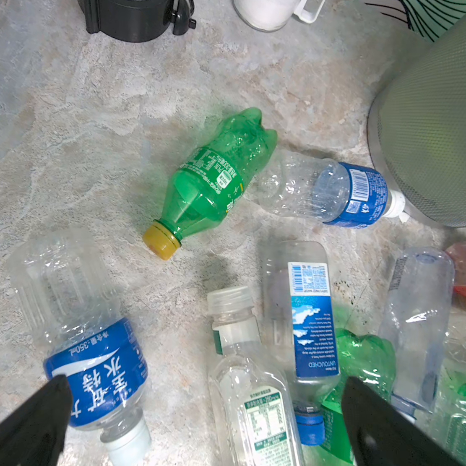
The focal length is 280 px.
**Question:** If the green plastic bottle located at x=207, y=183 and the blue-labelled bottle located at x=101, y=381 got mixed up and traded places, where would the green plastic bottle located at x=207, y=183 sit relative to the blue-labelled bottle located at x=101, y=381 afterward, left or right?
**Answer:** Left

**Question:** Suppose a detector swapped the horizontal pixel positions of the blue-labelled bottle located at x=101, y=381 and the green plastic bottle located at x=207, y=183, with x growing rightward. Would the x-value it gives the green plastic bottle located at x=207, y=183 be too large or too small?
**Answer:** Too small

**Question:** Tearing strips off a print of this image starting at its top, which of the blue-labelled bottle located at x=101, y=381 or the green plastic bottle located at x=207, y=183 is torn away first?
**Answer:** The green plastic bottle

